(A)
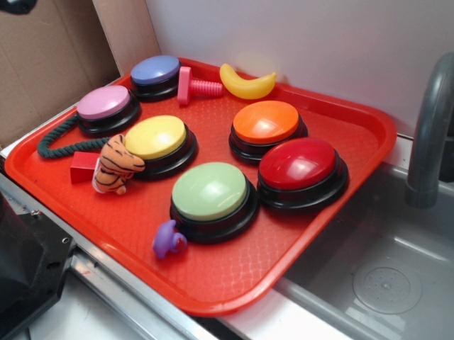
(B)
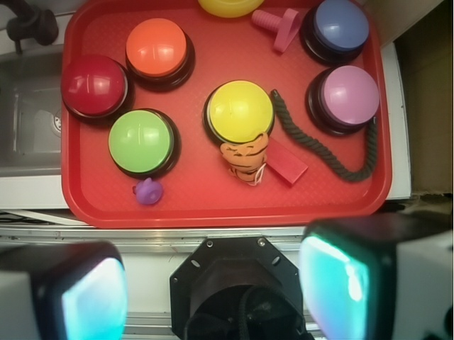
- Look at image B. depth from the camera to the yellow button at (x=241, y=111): 254 millimetres.
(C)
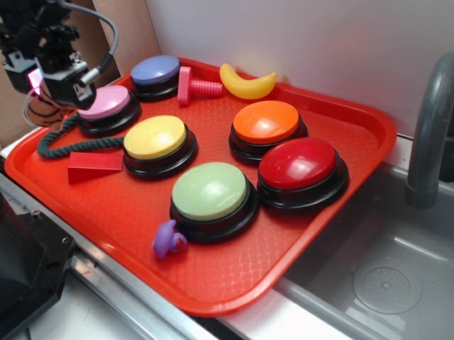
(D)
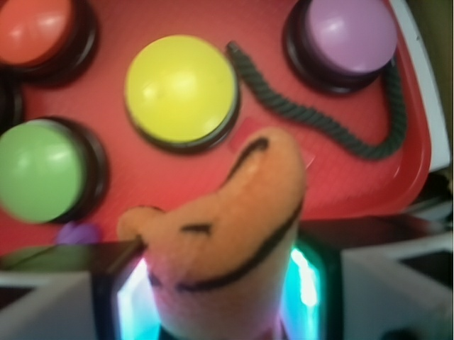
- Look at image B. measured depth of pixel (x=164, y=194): 288 millimetres.
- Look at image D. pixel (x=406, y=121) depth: 177 millimetres.
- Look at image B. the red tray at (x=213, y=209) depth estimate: 288 millimetres.
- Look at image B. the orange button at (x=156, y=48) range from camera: 255 millimetres.
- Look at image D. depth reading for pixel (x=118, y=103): 182 millimetres.
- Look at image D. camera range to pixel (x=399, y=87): 175 millimetres.
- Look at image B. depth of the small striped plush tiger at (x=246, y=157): 239 millimetres.
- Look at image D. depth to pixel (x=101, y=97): 181 millimetres.
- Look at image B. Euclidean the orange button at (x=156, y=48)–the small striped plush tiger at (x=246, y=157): 157 millimetres.
